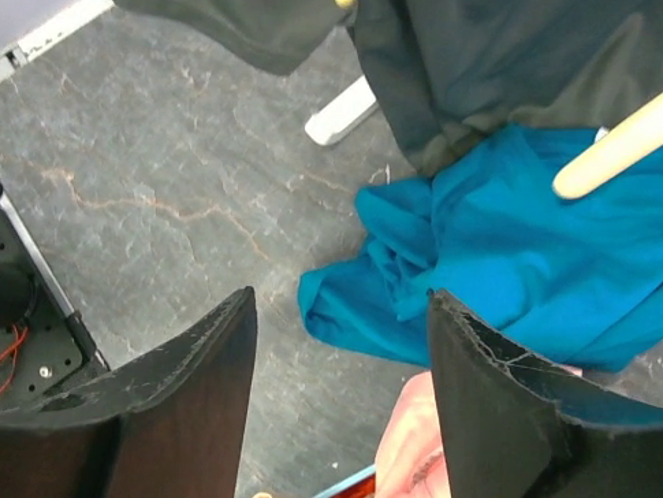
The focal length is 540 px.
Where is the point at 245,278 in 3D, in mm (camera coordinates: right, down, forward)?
(-83, 28, 520)

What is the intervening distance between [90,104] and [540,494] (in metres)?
0.616

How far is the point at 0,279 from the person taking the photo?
1.571ft

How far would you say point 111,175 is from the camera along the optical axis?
0.557 meters

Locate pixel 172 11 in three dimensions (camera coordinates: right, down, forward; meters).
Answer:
(-0.084, -0.126, 0.282)

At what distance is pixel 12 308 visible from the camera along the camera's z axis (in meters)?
0.495

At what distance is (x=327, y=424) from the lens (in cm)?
48.2

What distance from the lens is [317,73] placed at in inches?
22.14

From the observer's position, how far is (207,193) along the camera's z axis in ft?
1.781

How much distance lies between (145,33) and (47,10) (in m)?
0.143

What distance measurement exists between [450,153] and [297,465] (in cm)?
32.3

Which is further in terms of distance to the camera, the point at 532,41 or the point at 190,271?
the point at 190,271

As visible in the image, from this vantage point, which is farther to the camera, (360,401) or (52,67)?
(52,67)

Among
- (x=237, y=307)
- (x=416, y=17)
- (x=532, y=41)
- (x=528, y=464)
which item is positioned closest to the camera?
(x=528, y=464)

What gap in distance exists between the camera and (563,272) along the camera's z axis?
425 mm

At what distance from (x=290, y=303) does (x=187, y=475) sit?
1.391 ft

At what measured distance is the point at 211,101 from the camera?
0.566 meters

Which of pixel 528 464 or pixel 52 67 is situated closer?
pixel 528 464

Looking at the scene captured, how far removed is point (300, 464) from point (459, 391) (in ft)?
1.331

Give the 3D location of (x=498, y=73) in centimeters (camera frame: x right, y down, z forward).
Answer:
(13.9, -14.6, 43.7)

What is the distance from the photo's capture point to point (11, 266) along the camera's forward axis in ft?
1.688

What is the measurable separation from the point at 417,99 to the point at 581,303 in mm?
212

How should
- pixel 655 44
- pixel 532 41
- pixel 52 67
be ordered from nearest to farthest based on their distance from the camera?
pixel 532 41 < pixel 655 44 < pixel 52 67
